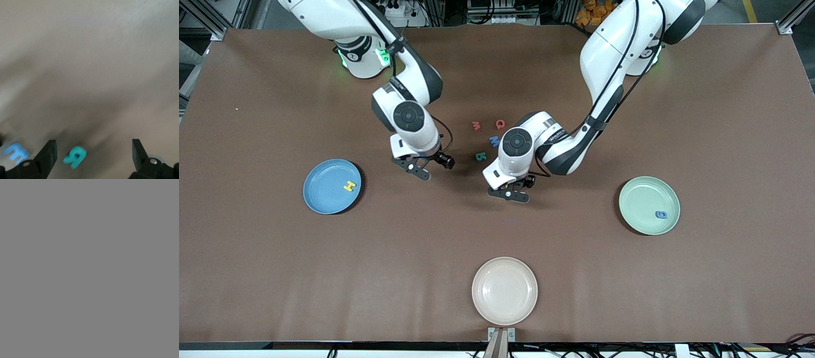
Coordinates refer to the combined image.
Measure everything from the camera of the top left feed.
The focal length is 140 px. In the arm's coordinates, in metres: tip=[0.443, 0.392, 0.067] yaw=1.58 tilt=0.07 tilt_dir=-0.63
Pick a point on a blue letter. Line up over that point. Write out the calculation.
Blue letter: pixel (17, 153)
Spot straight below the gripper: (98, 119)
Gap right in the image: about -0.136 m
Gap up in the image: about -0.056 m
Image right, in the arm's axes = (cos(yaw), sin(yaw)) = (cos(1.58), sin(1.58)) = (-0.009, 1.000)
Image up, in the arm's axes = (-sin(yaw), cos(yaw)) = (-1.000, -0.009)
Move = gap right * image right + gap up * image up = -0.136 * (-0.009, 1.000) + (-0.056) * (-1.000, -0.009) = (0.057, -0.135) m
New position = tip + move = (0.443, 0.392) + (0.057, -0.135) = (0.500, 0.257) m
Distance to move = sqrt(0.057^2 + (-0.135)^2) = 0.147 m
Lined up before the move (within 0.02 m)? 0.147 >= 0.02, so no
